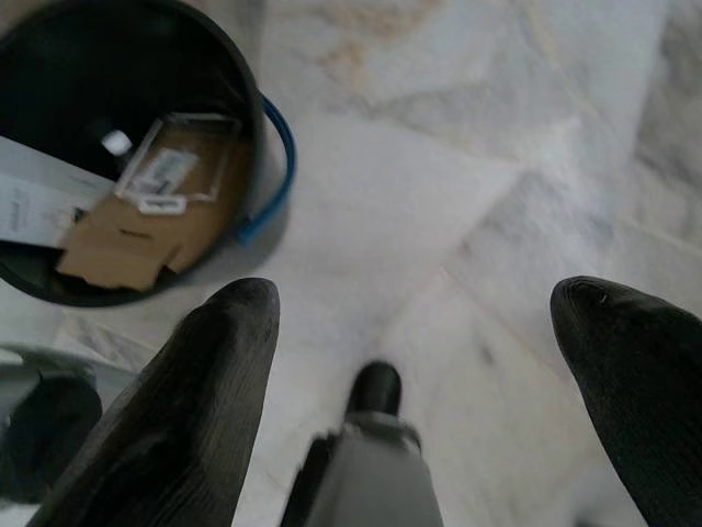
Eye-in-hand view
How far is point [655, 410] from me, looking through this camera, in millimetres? ~66 millimetres
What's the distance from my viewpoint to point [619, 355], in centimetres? ~7.5 centimetres
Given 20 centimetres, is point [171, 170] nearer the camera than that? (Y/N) N
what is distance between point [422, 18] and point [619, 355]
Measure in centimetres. ~69.3 centimetres
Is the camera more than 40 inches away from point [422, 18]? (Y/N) N
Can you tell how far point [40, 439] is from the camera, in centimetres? ~29.4 centimetres
